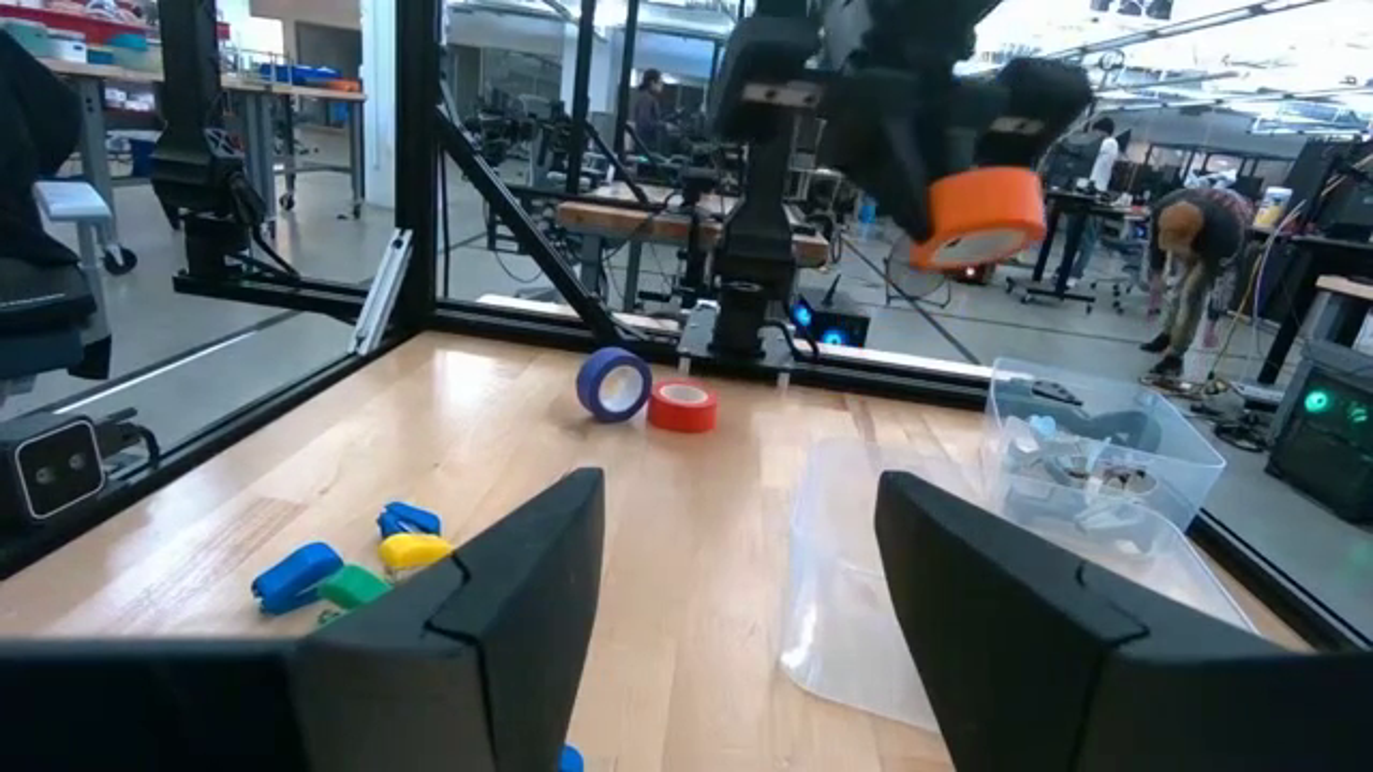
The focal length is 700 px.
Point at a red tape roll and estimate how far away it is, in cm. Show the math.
Location: (683, 406)
Endpoints: (651, 400), (714, 413)
Span in pixels = √((714 - 651)² + (413 - 400)²) = 64 px
Real span ≈ 5.6 cm
Depth = focal length · real span / span in pixels = 700 · 5.6 / 64 = 61.2 cm
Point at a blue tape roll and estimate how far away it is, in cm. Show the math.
Location: (612, 399)
Endpoints: (588, 359), (638, 409)
Span in pixels = √((638 - 588)² + (409 - 359)²) = 71 px
Real span ≈ 6.0 cm
Depth = focal length · real span / span in pixels = 700 · 6.0 / 71 = 59.2 cm
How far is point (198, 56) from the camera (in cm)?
69.4
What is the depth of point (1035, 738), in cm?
6.6
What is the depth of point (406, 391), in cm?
60.7
